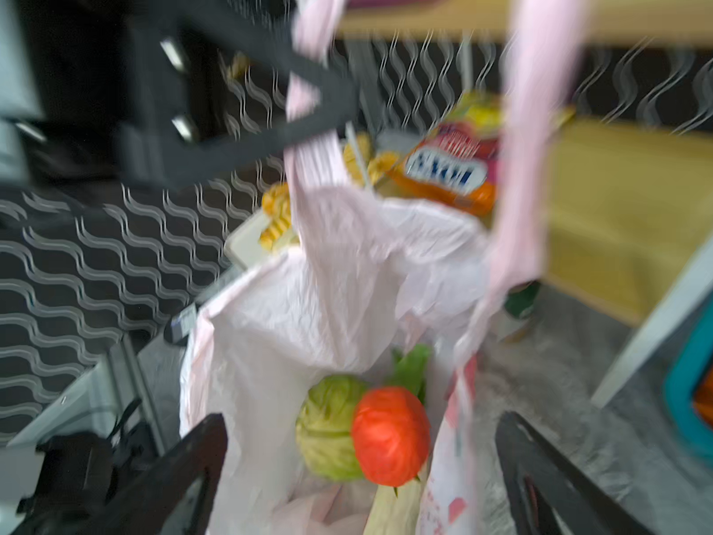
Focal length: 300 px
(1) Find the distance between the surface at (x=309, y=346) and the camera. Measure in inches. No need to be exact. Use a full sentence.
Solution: The estimated depth of the surface at (x=309, y=346) from the camera is 9 inches.
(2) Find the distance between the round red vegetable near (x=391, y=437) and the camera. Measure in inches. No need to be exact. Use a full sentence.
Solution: The estimated depth of the round red vegetable near (x=391, y=437) from the camera is 9 inches.
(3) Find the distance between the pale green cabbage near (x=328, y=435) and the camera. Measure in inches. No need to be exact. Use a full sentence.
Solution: The estimated depth of the pale green cabbage near (x=328, y=435) from the camera is 11 inches.
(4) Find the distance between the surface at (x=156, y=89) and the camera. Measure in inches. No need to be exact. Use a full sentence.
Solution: The estimated depth of the surface at (x=156, y=89) from the camera is 4 inches.
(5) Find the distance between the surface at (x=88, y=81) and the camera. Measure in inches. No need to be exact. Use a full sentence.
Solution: The estimated depth of the surface at (x=88, y=81) from the camera is 4 inches.
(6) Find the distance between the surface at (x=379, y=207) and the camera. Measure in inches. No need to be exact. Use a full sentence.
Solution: The estimated depth of the surface at (x=379, y=207) from the camera is 6 inches.
